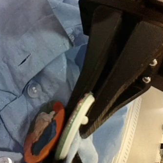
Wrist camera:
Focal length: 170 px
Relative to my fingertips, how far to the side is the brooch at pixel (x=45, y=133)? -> Left: 0.9 cm.
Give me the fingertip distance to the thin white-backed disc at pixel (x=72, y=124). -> 2.7 cm.
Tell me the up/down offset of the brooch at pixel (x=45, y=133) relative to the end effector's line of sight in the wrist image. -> Up: 1.7 cm.
